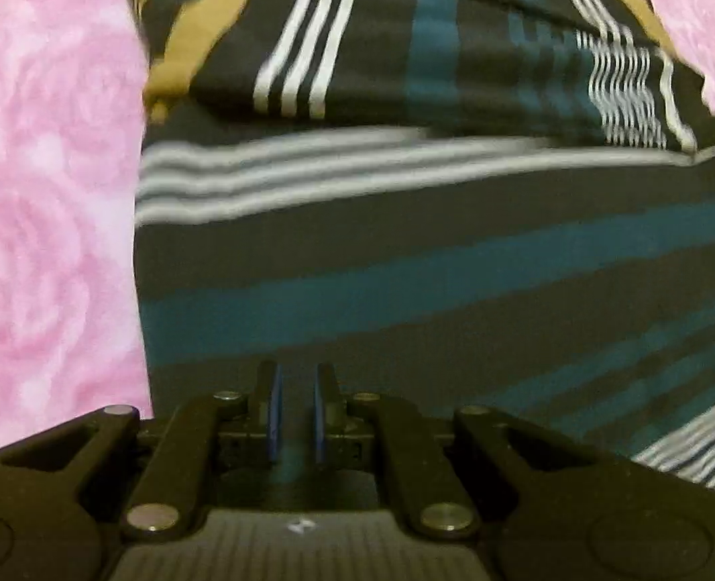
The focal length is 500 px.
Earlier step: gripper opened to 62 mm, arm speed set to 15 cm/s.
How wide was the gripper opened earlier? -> 62 mm
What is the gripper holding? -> Nothing, its jaws are empty
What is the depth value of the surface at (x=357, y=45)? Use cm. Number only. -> 27.6
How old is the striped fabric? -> I can't tell its age from a photo.
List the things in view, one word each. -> gripper, cloth, blanket
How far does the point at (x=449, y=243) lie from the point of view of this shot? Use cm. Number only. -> 24.4
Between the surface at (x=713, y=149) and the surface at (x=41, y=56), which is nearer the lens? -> surface at (x=41, y=56)
